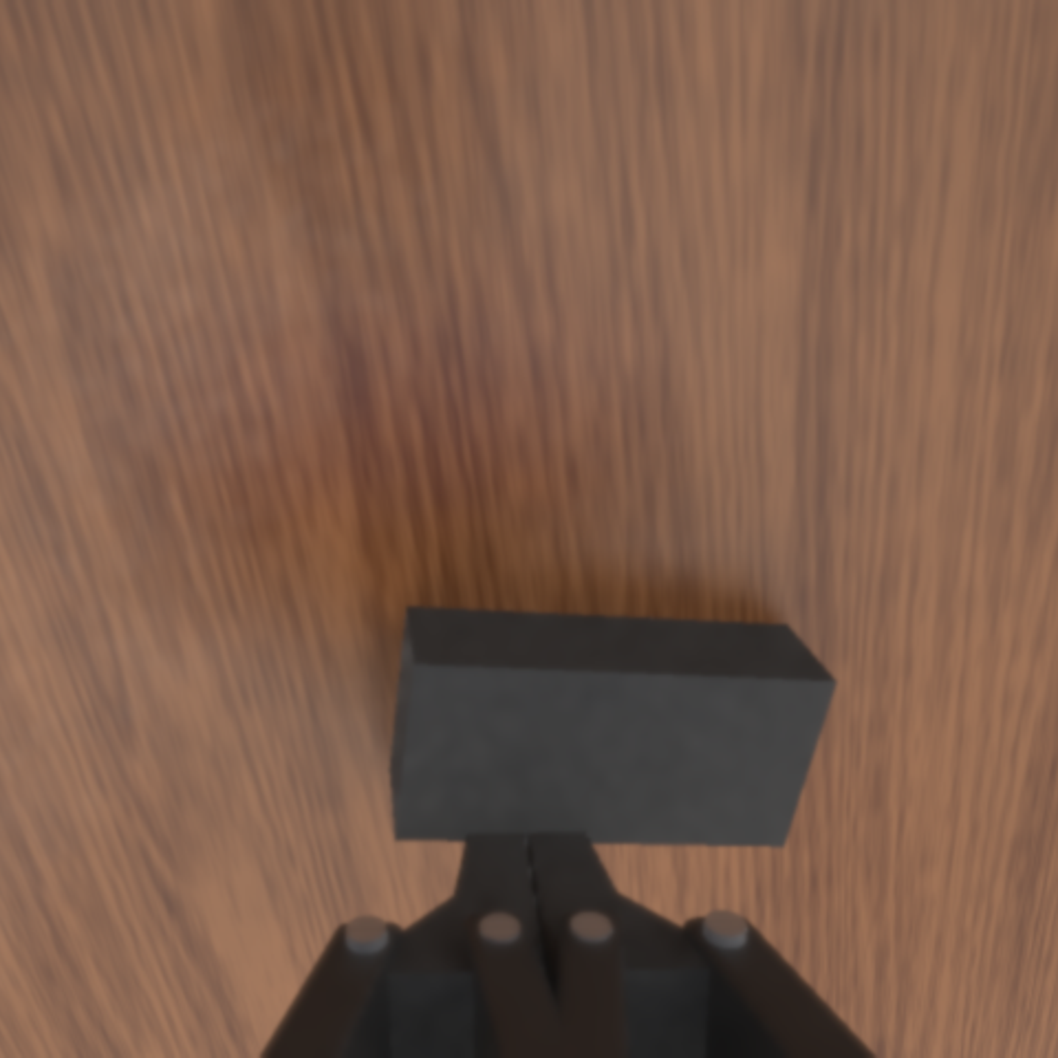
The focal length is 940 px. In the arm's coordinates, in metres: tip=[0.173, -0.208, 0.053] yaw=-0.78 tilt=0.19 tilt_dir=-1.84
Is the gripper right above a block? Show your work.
Block: pixel (602, 728)
Spot straight below the gripper: (496, 774)
Offset right in the image ≈ 0.012 m
Offset up in the image ≈ 0.020 m
Image right, in the arm's axes = (cos(yaw), sin(yaw)) = (cos(-0.78), sin(-0.78)) = (0.711, -0.703)
Image up, in the arm's axes = (-sin(yaw), cos(yaw)) = (0.703, 0.711)
Move = offset right · image right + offset up · image up = 0.012 · (0.711, -0.703) + 0.020 · (0.703, 0.711) = (0.023, 0.006) m
Goal = tip + move = (0.173, -0.208) + (0.023, 0.006) = (0.196, -0.202) m
Distance to move = √(0.023² + 0.006²) = 0.024 m
Lined up (within 0.02 m)? 0.024 ≥ 0.02, so no
